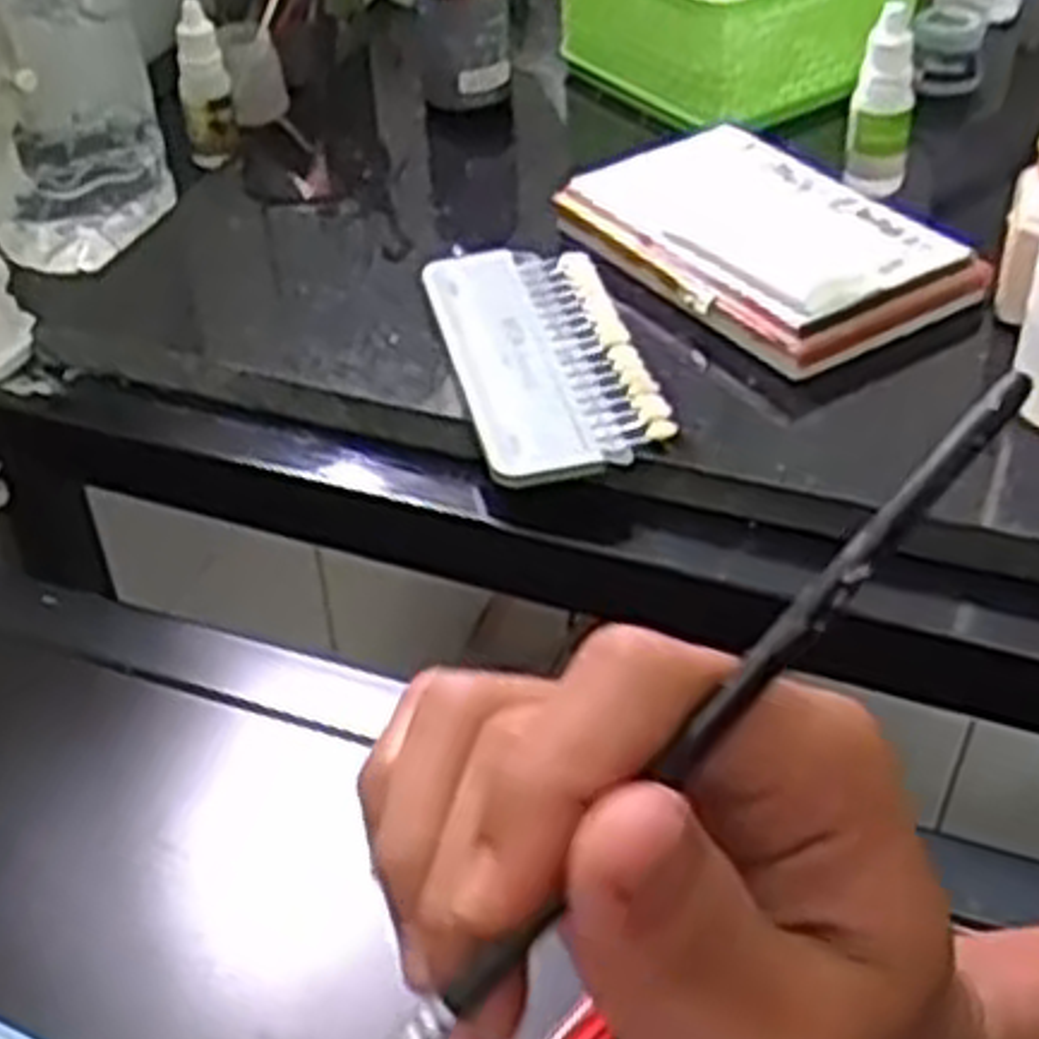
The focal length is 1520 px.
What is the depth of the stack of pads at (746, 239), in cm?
60.1
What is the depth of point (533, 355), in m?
0.562
